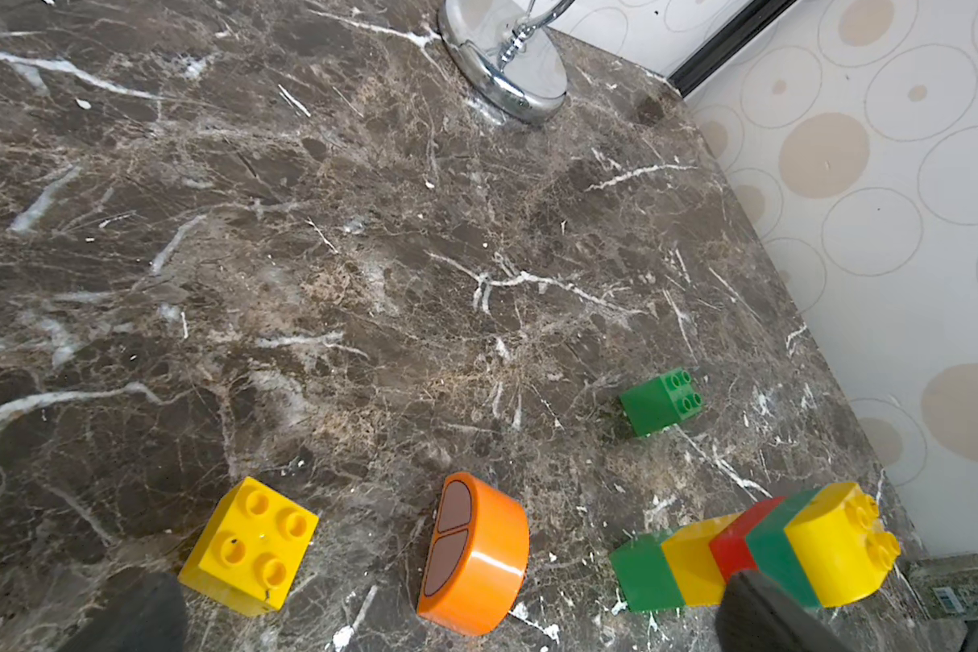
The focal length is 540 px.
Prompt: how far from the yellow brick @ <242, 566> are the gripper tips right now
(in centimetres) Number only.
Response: 11.7

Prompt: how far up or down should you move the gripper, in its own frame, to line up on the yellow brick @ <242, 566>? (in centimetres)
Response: 7.1 down

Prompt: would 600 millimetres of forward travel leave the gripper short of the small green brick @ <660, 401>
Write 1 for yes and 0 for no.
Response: 0

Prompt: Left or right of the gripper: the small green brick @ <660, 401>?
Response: right

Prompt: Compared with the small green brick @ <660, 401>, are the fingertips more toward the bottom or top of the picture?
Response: bottom

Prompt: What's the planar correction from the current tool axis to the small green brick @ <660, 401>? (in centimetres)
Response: 14.9 to the right; 14.3 down

